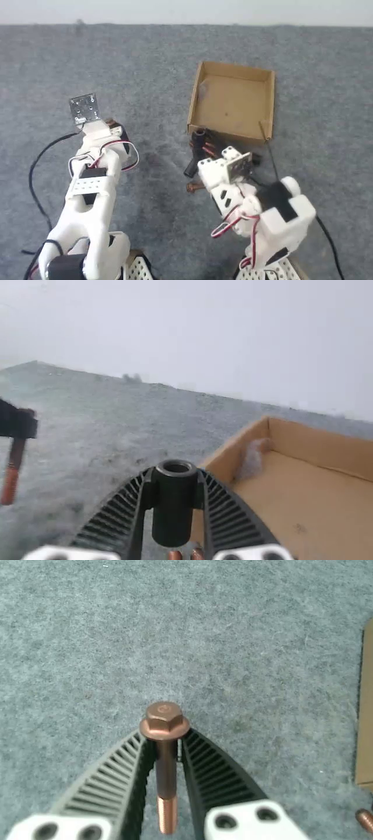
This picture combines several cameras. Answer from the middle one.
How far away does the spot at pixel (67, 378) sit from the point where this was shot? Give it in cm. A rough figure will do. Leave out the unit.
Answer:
60
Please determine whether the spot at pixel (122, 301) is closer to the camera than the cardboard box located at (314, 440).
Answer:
no
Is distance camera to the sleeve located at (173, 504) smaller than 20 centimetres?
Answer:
yes
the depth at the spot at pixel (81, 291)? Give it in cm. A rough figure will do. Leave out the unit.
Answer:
53
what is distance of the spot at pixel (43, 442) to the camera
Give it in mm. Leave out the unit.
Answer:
360
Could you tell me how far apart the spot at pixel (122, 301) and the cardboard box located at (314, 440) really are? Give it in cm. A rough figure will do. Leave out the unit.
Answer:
42
